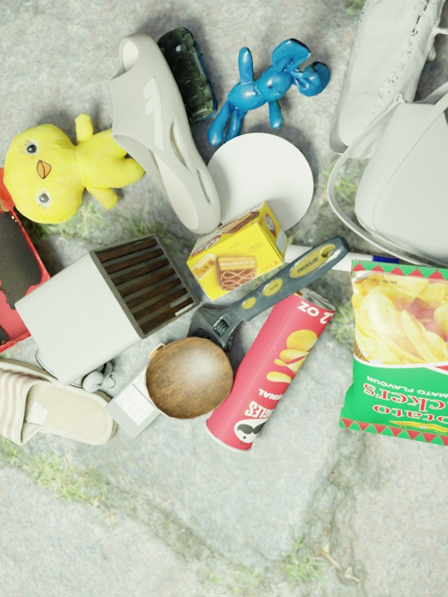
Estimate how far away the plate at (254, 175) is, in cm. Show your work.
Endpoints: (211, 175), (313, 176)
True size ≈ 12.8 cm
Size in pixels = √((313 − 211)² + (176 − 175)²) = 102 px
Focal length ≈ 760 px
Depth = focal length × true size / size in pixels = 760 × 12.8 / 102 = 95.4 cm
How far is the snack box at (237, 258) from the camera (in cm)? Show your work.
Endpoints: (192, 275), (281, 228)
True size ≈ 12.5 cm
Size in pixels = √((281 − 192)² + (275 − 228)²) = 101 px
Depth = focal length × true size / size in pixels = 760 × 12.5 / 101 = 94.1 cm
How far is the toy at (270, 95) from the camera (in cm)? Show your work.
Endpoints: (207, 137), (309, 49)
True size ≈ 16.1 cm
Size in pixels = √((309 − 207)² + (137 − 49)²) = 135 px
Depth = focal length × true size / size in pixels = 760 × 16.1 / 135 = 90.6 cm
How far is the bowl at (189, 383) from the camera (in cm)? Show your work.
Endpoints: (145, 376), (233, 376)
True size ≈ 11.5 cm
Size in pixels = 233 − 145 = 88 px
Depth = focal length × true size / size in pixels = 760 × 11.5 / 88 = 99.3 cm
